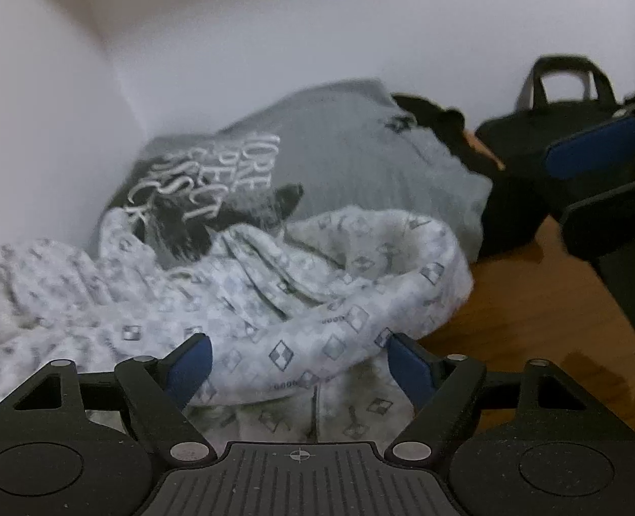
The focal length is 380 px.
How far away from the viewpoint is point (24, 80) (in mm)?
259

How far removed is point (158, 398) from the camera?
0.077 m

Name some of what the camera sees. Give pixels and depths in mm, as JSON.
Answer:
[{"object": "wooden table", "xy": [540, 307], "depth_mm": 198}, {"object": "black garment", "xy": [434, 115], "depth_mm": 410}, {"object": "black handbag", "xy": [560, 115], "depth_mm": 439}]

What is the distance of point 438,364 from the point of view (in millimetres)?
103

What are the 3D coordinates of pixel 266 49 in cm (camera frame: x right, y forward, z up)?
(-6.4, 43.5, 27.2)

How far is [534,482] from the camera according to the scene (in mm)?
49

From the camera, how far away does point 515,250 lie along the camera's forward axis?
23.8 centimetres

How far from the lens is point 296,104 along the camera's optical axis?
43.8cm

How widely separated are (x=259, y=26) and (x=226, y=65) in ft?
0.227

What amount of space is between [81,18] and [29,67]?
0.471ft

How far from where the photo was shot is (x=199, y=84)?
0.456 metres

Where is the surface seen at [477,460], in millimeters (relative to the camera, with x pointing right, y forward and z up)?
(29, 56, -36)

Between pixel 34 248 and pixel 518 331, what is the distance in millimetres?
338

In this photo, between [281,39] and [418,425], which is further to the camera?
[281,39]

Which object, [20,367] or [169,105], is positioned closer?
[20,367]

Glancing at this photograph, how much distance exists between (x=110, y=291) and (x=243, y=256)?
10.0 cm

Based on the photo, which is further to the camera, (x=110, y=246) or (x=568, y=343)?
(x=110, y=246)

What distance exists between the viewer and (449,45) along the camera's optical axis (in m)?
0.436
